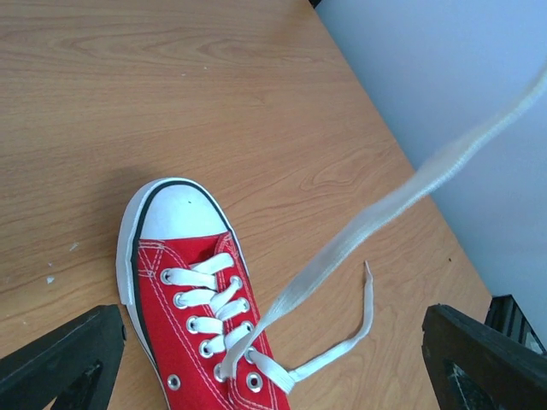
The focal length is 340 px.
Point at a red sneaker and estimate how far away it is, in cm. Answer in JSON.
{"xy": [185, 288], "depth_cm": 20.3}
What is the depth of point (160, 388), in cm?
21.2
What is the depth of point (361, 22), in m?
0.663
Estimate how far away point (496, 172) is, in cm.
59.0
